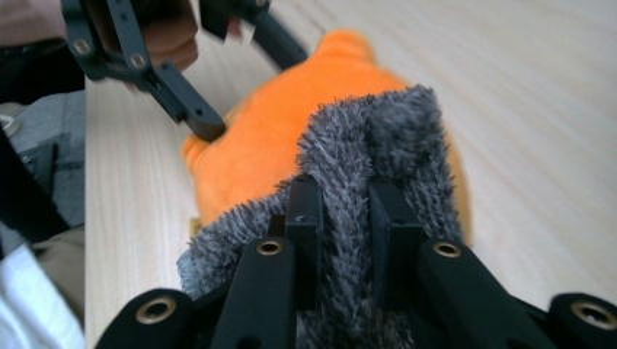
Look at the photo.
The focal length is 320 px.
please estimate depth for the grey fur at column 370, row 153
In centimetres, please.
8.8 centimetres.
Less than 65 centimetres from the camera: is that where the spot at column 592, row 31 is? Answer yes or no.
Yes.
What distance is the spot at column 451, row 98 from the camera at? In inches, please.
10.8 inches.
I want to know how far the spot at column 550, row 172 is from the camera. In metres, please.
0.220 metres.
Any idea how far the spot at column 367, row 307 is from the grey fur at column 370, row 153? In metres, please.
0.040 metres.
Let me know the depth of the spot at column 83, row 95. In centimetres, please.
146.1 centimetres.
